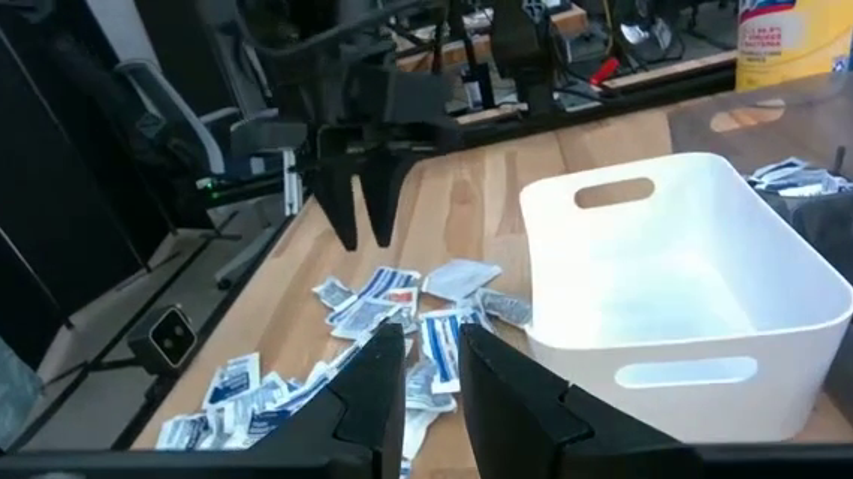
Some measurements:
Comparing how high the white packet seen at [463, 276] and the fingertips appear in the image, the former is higher.
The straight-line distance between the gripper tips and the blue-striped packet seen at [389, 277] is 37.2 centimetres.
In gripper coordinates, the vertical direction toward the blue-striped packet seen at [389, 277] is down.
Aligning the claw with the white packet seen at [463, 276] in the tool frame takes 4.9 centimetres right and 10.8 centimetres down.
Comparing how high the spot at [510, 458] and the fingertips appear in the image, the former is lower.
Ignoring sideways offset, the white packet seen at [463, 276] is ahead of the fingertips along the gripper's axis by 32.0 centimetres.
